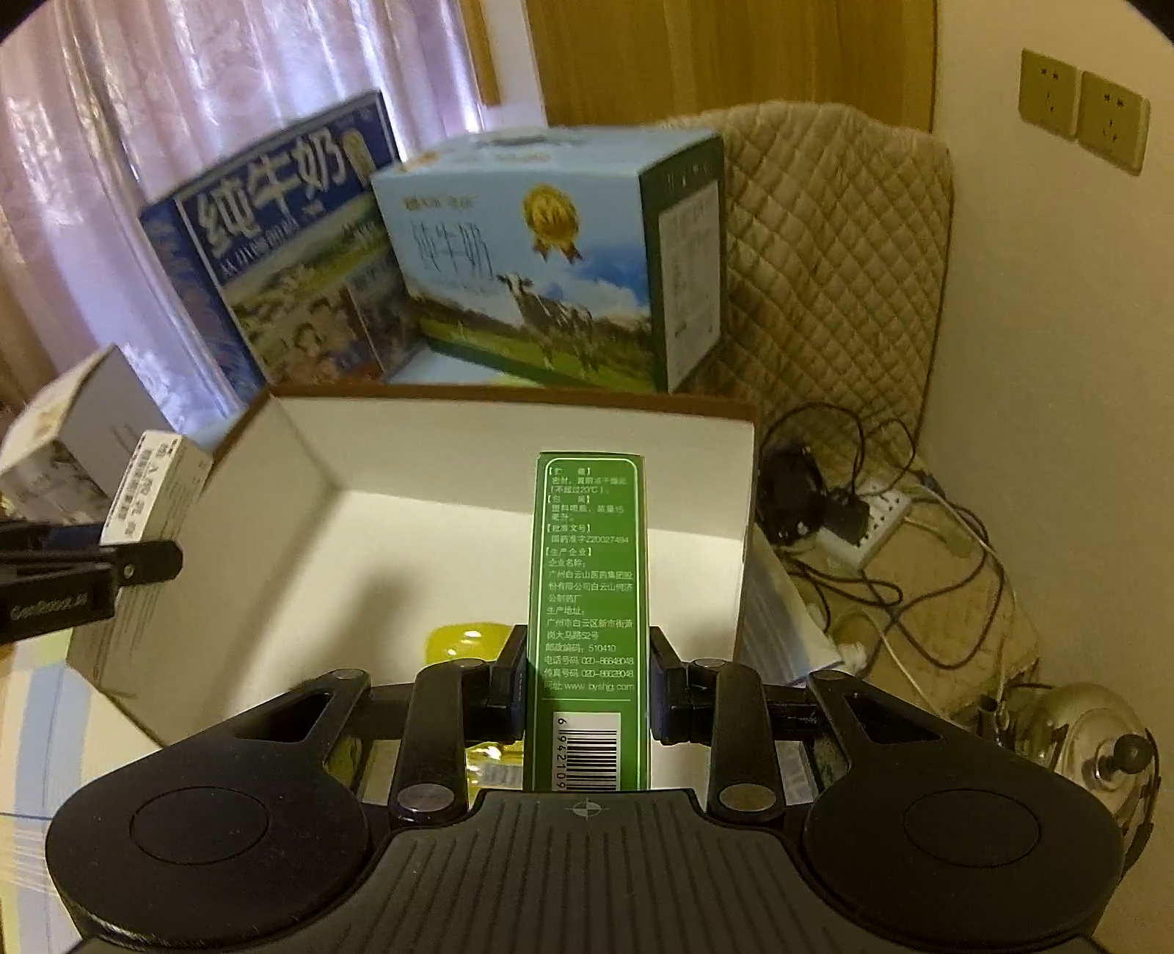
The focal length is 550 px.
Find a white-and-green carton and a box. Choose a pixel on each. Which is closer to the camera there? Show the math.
White-and-green carton: pixel (588, 571), depth ≈ 12.4 cm
Box: pixel (569, 256), depth ≈ 34.9 cm
Comparison: 12.4 < 34.9
Closer: white-and-green carton
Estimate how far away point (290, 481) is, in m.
0.384
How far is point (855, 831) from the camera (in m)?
0.048
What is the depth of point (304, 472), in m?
0.398
